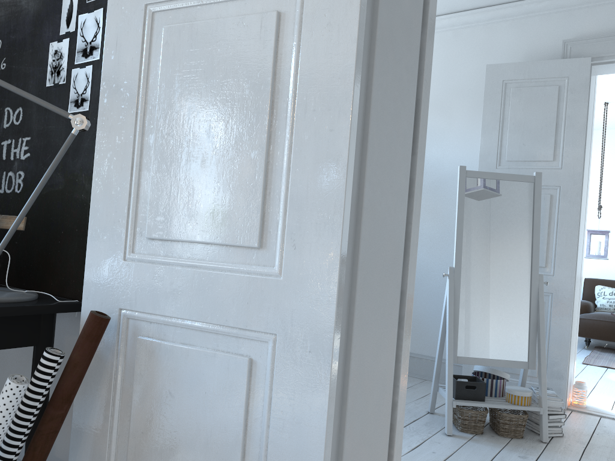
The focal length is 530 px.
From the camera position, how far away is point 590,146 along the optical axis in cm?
373

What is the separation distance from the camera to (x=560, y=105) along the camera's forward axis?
359cm

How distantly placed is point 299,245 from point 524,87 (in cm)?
322

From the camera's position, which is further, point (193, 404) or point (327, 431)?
point (193, 404)

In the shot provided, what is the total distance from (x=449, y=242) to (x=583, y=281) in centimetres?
402

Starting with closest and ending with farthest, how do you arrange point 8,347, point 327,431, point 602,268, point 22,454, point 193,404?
point 327,431
point 193,404
point 8,347
point 22,454
point 602,268

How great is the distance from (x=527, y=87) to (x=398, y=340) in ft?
9.86

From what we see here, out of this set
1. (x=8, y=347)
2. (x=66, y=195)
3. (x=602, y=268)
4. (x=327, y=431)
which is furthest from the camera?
(x=602, y=268)

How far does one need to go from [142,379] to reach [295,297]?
433mm

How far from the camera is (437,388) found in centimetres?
318

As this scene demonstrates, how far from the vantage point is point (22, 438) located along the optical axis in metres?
1.14

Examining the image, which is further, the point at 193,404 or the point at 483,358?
the point at 483,358

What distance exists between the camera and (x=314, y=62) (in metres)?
1.05

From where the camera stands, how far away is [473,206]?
3103 mm

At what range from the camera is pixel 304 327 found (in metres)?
1.04

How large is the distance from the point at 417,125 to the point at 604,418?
3.04 metres

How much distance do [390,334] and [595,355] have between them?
5504 millimetres

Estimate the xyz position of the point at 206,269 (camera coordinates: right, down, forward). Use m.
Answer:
(-0.22, 0.06, 1.15)

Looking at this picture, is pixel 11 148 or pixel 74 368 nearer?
pixel 74 368

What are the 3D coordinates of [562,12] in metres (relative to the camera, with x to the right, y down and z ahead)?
(1.78, -1.59, 3.72)

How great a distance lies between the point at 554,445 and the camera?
2.83 m

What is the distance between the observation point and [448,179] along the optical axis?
4.11 metres

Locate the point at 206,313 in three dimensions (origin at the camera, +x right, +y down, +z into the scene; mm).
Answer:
(-216, 156, 1139)
